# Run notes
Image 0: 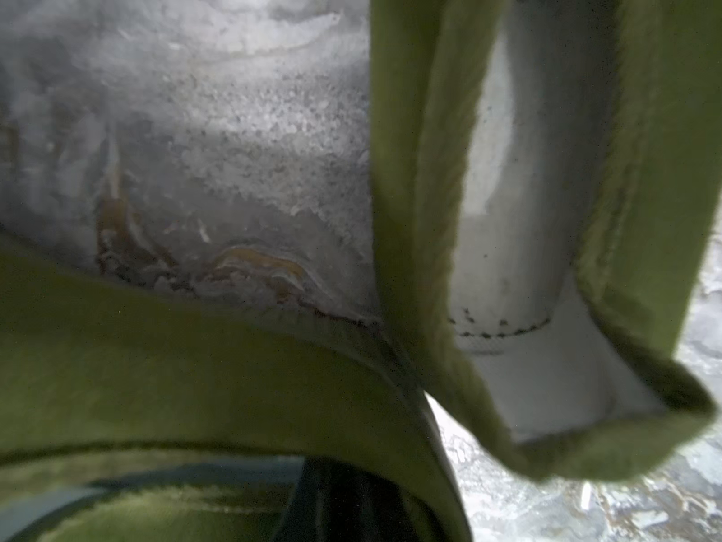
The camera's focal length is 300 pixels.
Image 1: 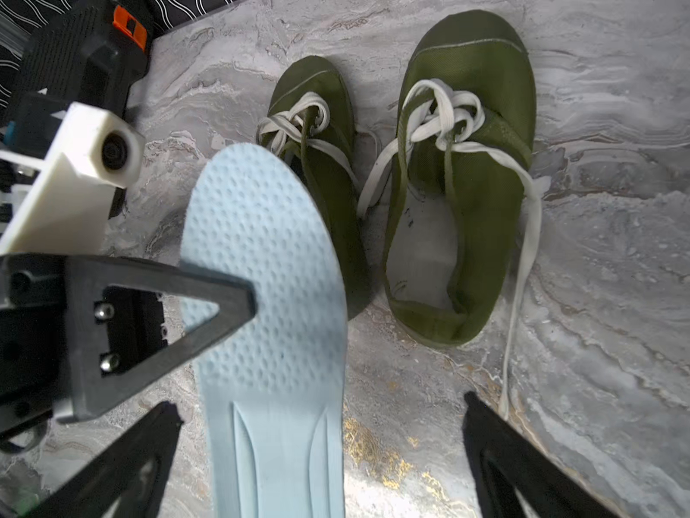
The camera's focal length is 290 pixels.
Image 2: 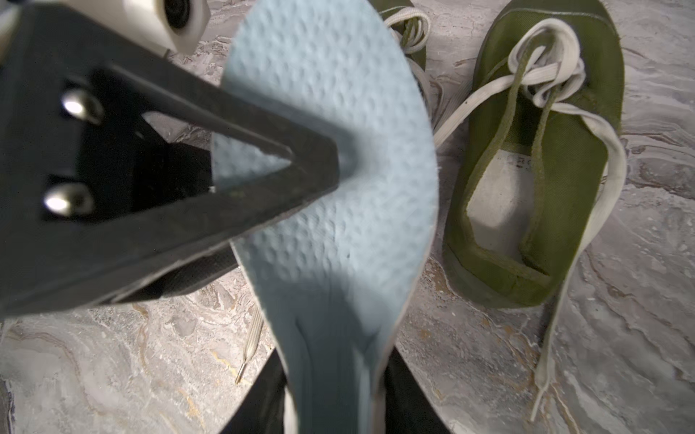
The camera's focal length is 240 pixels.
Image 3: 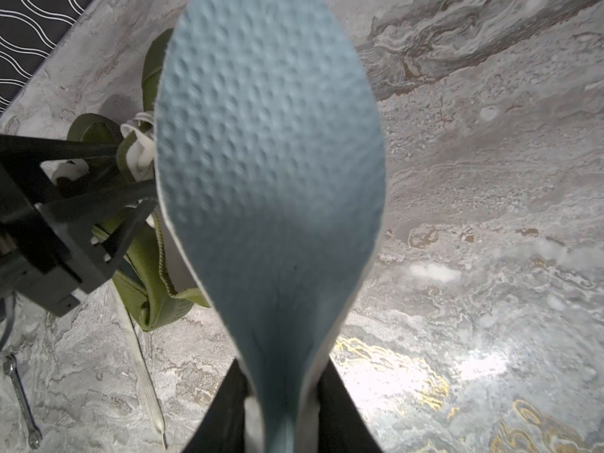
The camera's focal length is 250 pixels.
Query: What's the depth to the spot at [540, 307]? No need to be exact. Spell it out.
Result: Nineteen centimetres.
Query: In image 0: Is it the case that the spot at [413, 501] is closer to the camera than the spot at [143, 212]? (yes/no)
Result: Yes.
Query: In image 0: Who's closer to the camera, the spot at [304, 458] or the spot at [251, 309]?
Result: The spot at [304, 458].
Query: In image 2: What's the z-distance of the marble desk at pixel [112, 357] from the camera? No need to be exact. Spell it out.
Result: Twenty-five centimetres.
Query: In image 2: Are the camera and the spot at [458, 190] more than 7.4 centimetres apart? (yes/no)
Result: Yes.
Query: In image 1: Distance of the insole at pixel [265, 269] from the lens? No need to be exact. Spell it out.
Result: Thirteen centimetres.
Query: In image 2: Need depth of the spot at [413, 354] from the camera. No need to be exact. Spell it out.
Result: Nineteen centimetres.
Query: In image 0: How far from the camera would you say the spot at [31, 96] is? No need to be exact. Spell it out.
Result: Eight centimetres.
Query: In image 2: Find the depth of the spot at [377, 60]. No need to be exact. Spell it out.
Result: Seven centimetres.
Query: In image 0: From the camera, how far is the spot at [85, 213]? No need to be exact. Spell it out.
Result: Nine centimetres.
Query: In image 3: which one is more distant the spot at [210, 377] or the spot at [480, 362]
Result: The spot at [210, 377].
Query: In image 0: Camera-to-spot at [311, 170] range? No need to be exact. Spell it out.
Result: Ten centimetres.
